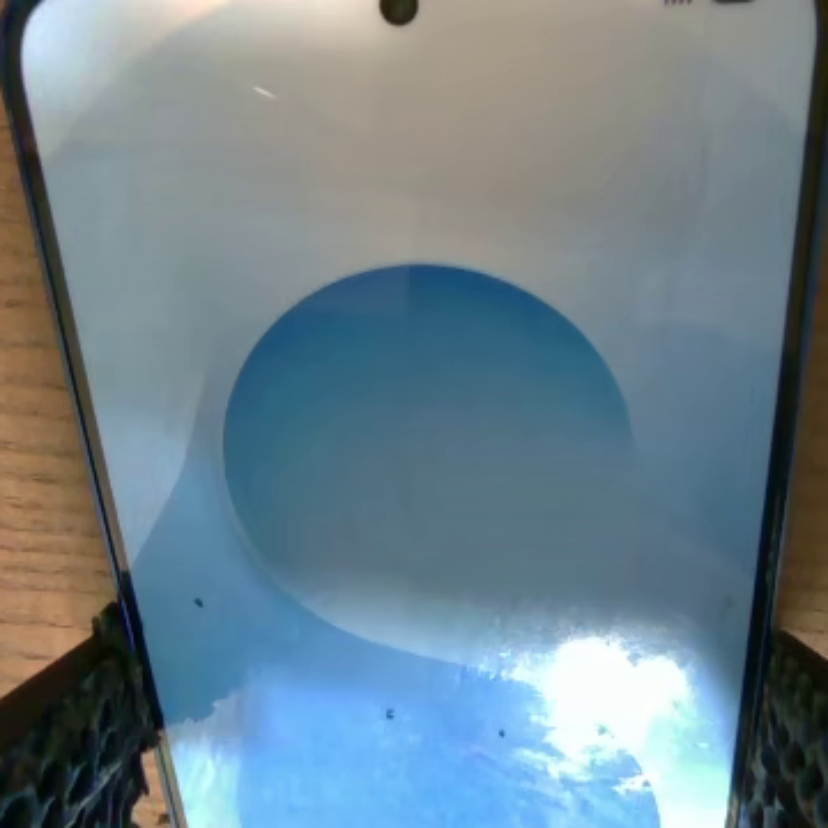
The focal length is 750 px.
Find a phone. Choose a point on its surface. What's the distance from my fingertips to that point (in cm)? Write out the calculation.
Where the fingertips would meet: pixel (444, 679), depth ≈ 9.5 cm
Phone: pixel (428, 219), depth ≈ 6.8 cm
Forward = object depth - fingertip depth = 6.8 - 9.5 = -2.7 cm
Right of the fingertips ≈ -0.1 cm
Down from the fingertips ≈ -5.1 cm
Total distance = √(forward² + right² + down²) = √((-2.7)² + (-0.1)² + (-5.1)²) = 5.8 cm
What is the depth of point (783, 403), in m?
0.073
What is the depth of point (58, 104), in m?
0.067
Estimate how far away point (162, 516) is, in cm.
8.1
